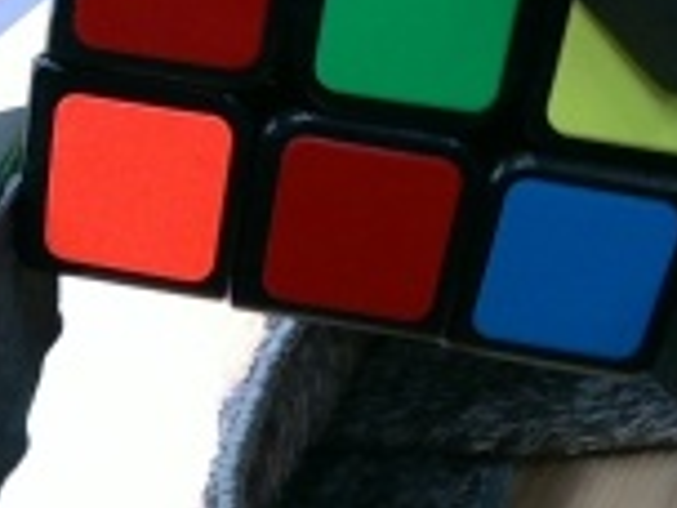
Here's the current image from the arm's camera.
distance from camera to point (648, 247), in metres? About 0.086 m.
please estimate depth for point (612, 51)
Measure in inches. 3.2 in or so.
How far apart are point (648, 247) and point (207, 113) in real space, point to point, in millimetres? Close to 39 mm.
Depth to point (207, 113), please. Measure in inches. 3.2 in.
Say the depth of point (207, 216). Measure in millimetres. It's about 85 mm away.
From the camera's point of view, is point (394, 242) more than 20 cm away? no
